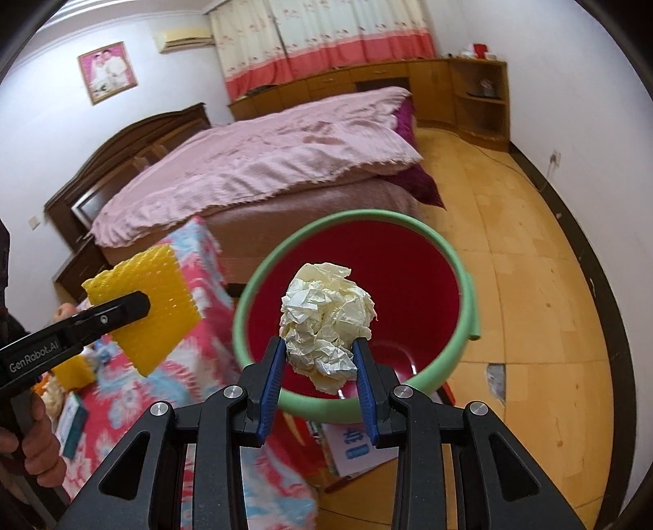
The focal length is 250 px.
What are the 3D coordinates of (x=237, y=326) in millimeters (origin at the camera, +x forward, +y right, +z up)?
(247, -85, -49)

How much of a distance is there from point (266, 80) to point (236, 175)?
2.717 metres

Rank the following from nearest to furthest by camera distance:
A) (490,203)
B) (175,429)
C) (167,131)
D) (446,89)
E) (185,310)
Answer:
(175,429)
(185,310)
(490,203)
(446,89)
(167,131)

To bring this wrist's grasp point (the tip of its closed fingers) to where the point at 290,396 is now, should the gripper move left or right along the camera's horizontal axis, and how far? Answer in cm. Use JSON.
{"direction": "left", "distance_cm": 2.3}

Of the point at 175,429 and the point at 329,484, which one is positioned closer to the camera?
the point at 175,429

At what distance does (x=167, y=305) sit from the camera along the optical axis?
0.161 metres

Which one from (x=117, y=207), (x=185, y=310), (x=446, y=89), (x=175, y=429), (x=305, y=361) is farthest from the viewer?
(x=446, y=89)

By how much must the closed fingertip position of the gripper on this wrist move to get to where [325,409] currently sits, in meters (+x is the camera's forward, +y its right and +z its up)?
(0.028, 0.002, -0.053)

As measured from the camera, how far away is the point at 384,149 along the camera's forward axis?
520 millimetres

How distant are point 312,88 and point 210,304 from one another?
2.943 meters

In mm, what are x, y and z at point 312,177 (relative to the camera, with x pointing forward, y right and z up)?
(581, -20, 247)

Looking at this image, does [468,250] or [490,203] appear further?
[490,203]

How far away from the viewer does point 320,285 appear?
129 millimetres

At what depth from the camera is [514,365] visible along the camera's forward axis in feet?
1.832

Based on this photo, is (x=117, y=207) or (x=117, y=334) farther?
(x=117, y=207)

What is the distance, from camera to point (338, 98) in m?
1.577

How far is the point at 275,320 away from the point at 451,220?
1.066 m

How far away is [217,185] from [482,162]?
173.5 centimetres

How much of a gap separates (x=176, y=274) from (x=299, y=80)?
306.3 cm

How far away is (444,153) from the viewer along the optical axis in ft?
5.310

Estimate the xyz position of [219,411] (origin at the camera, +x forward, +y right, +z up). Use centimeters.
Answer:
(6.6, -3.1, -4.1)

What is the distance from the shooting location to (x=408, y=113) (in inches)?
49.93

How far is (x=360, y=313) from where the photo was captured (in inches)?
4.68

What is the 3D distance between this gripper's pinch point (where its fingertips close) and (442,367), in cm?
9.5

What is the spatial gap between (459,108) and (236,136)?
6.331 feet

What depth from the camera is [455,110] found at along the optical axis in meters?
1.681

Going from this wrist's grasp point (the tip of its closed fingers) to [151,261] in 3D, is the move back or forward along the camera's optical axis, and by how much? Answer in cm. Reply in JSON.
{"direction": "forward", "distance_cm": 1.9}
